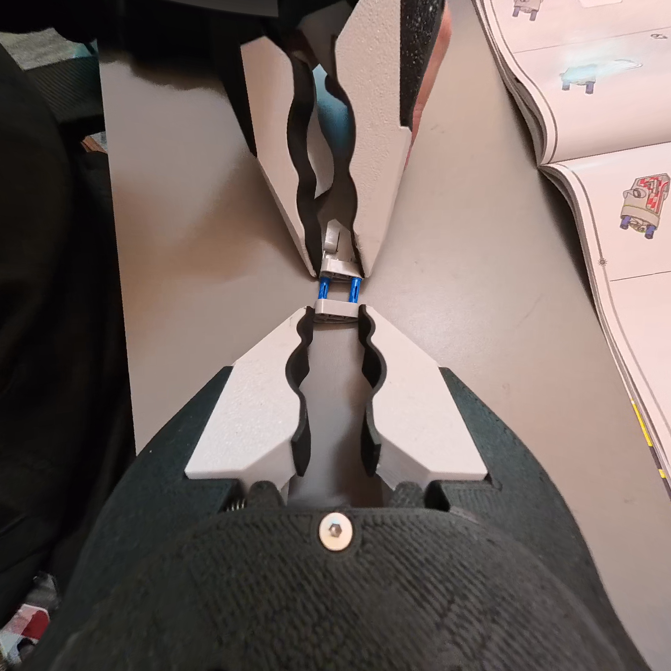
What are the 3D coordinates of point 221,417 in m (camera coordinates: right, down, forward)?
(-0.031, 0.022, 0.075)

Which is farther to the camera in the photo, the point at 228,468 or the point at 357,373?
the point at 357,373

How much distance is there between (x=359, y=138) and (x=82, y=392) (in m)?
0.211

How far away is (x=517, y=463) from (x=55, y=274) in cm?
24.3

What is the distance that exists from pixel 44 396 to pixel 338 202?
20.7 centimetres

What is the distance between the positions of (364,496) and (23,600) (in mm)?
247

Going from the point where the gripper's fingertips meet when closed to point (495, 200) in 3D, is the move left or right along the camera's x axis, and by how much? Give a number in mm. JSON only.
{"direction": "right", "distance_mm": 95}

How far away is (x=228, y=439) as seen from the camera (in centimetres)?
7.0

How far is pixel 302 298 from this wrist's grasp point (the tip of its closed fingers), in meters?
0.022

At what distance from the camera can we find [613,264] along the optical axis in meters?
0.142

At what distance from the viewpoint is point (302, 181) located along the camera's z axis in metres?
0.134

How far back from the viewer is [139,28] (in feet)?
0.720

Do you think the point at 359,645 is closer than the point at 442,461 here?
Yes

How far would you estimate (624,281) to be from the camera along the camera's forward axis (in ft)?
0.463

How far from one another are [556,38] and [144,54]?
0.312 m

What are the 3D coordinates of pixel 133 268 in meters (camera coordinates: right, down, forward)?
(-0.128, -0.043, 0.178)

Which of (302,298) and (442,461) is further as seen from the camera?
(302,298)

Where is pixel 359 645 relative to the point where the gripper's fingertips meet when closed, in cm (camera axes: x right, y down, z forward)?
(0.3, 5.7, -11.4)

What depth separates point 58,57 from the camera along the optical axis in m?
1.153

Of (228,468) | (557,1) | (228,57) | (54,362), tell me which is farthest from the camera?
(557,1)

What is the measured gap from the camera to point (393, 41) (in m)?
0.100

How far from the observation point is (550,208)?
16.1cm

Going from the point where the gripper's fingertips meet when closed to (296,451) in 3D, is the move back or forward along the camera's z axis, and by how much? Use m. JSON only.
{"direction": "back", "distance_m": 0.081}

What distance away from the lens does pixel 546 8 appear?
20.1 cm

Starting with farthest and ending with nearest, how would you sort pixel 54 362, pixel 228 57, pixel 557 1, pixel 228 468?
1. pixel 557 1
2. pixel 54 362
3. pixel 228 57
4. pixel 228 468

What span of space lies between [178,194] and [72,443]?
0.172 meters

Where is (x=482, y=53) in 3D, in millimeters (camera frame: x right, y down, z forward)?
(103, -198, 198)
